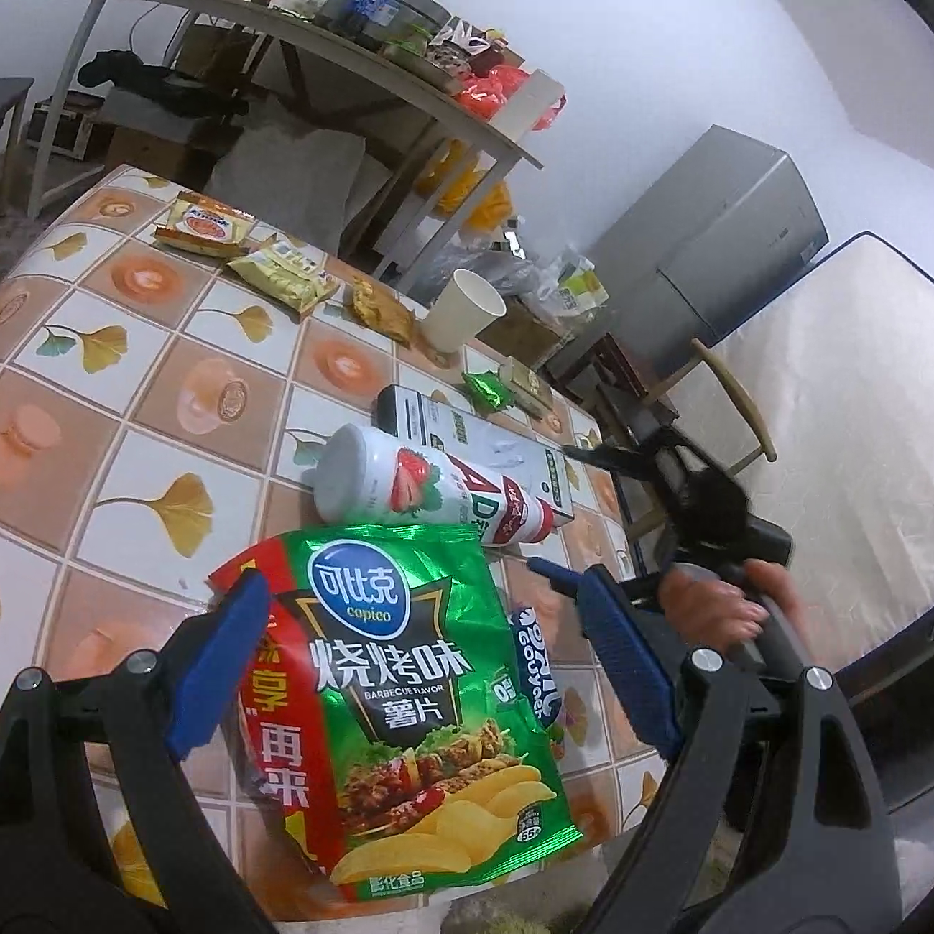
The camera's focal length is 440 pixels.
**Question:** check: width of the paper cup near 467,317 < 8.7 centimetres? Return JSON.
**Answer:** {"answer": true}

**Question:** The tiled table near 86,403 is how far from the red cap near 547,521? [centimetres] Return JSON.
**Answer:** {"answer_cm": 35.3}

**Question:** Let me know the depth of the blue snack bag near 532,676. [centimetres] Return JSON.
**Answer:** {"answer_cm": 24.5}

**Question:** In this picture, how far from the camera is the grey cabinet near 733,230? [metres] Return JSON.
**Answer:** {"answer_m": 1.359}

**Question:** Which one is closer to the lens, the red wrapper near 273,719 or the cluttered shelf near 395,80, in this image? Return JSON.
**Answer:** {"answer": "red wrapper"}

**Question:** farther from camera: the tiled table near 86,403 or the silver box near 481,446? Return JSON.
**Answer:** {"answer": "silver box"}

